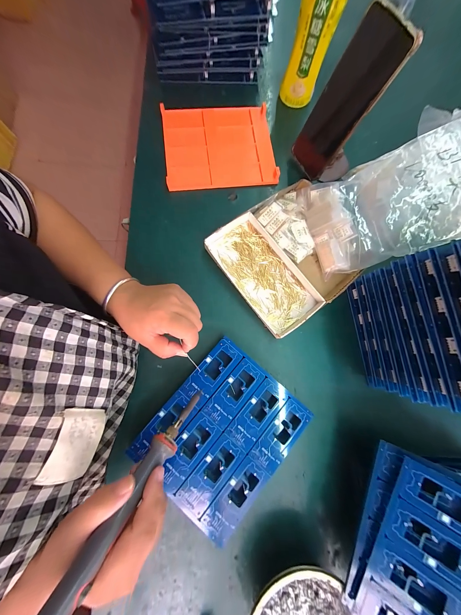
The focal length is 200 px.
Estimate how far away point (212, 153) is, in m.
0.359
